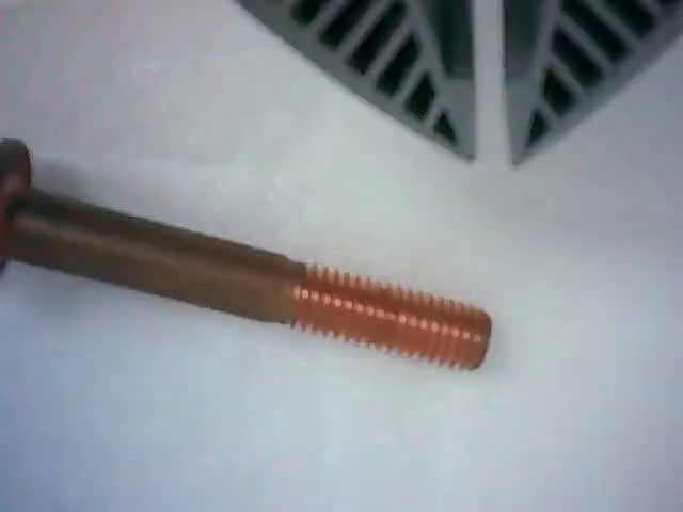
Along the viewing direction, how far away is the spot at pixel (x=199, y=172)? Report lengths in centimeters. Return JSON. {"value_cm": 16.4}
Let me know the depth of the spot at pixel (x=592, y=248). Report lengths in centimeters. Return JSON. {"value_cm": 15.0}
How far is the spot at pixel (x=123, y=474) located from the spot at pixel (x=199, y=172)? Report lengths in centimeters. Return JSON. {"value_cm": 9.9}
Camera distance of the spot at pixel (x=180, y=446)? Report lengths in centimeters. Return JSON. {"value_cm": 15.1}
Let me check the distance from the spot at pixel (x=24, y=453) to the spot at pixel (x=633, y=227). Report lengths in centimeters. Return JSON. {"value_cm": 20.6}
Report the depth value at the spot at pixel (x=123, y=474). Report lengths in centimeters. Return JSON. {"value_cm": 15.1}
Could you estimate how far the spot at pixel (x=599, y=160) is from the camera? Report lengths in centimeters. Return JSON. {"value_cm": 15.4}
